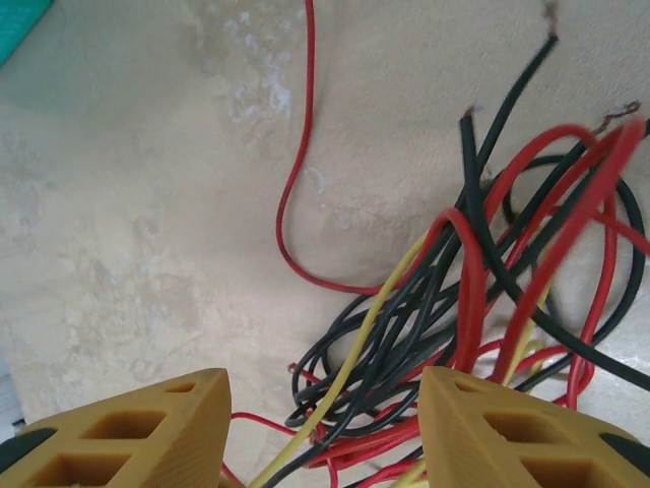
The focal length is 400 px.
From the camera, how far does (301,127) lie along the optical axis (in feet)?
0.620

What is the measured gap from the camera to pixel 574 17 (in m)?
0.124

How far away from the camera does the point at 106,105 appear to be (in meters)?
0.272

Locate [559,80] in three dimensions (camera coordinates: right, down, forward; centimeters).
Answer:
(7.7, -5.2, 13.0)

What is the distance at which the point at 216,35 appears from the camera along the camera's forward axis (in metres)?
0.204

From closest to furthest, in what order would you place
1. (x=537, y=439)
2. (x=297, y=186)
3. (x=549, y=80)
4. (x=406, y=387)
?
(x=537, y=439)
(x=549, y=80)
(x=406, y=387)
(x=297, y=186)

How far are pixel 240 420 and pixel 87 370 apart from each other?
212 millimetres

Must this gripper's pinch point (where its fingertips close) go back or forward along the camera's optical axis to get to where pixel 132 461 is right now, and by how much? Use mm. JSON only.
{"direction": "back", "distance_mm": 37}

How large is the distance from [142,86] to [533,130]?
22.1 centimetres

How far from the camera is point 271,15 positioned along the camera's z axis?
0.184 metres

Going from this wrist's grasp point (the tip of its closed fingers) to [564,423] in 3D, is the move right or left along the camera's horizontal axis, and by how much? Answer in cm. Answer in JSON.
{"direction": "right", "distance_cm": 4.0}

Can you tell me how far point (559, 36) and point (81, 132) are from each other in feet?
1.009

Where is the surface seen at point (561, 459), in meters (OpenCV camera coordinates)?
(0.035, 0.032, 0.059)

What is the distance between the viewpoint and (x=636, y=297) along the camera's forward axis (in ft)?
0.431

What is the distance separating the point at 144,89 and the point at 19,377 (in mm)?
478

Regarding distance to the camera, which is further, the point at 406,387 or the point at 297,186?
the point at 297,186

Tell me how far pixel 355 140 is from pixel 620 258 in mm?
107

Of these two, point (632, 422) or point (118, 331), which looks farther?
point (118, 331)

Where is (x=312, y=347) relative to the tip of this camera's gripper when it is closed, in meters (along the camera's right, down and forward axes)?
(-0.006, 0.020, 0.111)

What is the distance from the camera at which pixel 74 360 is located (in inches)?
15.88

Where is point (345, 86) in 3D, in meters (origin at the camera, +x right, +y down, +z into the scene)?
(0.010, -0.066, 0.172)

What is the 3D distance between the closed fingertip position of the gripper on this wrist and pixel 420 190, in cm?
9.7

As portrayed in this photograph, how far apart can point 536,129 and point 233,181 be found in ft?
0.491

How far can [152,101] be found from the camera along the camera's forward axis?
24.3cm

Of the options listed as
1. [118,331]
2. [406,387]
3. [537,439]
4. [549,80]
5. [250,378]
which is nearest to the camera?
[537,439]

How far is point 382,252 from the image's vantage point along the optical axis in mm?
180

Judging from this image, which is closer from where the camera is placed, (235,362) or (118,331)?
(235,362)
